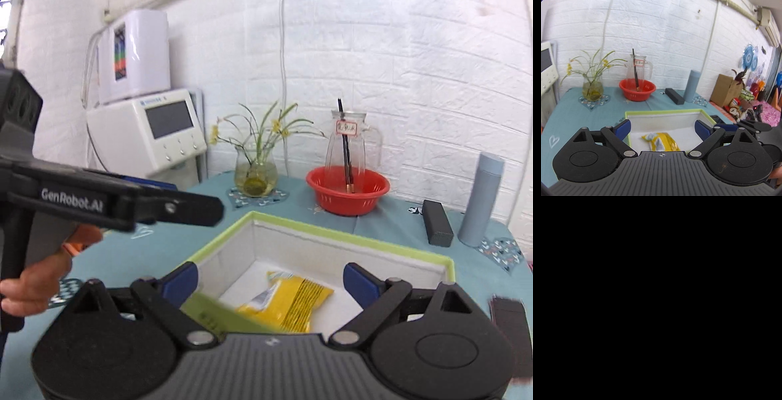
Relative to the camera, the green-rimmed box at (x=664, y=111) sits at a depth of 35.1 cm.
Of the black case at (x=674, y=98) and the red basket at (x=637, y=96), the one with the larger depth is the black case.
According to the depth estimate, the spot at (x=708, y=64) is 79.1 cm from the camera.
